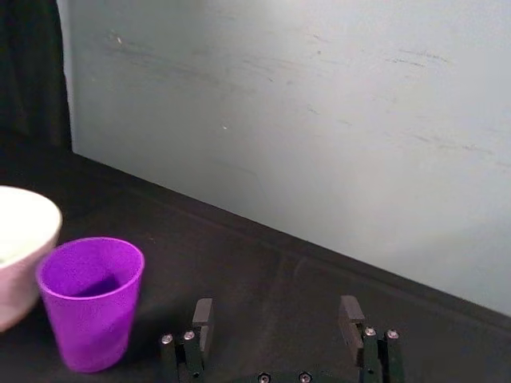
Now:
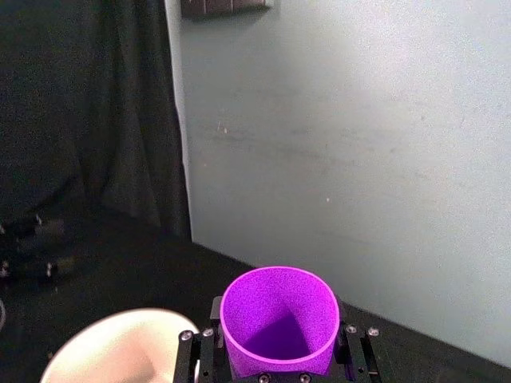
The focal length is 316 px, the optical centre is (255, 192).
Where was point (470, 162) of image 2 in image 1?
[353, 100]
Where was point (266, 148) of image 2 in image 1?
[164, 66]
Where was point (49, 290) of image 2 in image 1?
out of view
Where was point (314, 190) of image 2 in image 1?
[212, 117]
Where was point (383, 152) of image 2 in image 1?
[281, 83]
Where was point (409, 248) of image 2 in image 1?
[294, 180]
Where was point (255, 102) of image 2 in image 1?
[155, 11]
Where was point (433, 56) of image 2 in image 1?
out of view
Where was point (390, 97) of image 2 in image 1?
[292, 27]
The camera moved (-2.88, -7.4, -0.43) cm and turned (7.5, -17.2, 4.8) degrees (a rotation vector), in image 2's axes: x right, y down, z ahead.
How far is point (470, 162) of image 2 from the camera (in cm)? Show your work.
In image 1: (353, 100)
Lens distortion: small
Without the rotation = (353, 100) rotated by (-7.5, 17.2, -4.8) degrees = (458, 121)
Disparity in y = 121 − 162 = -41 px
Pixels from centre = 121 − 192 = -71 px
Depth = (focal length × move down − pixels from centre × move ahead) / disparity = (316 × (-7.4) − (-71) × (-0.43)) / (-41) = (-2338.4 − 30.53) / (-41) = -2368.93 / (-41) = 57.8 cm
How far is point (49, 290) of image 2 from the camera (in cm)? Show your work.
In image 1: out of view, so can't triangulate
Depth by eye ≈ 48.8 cm
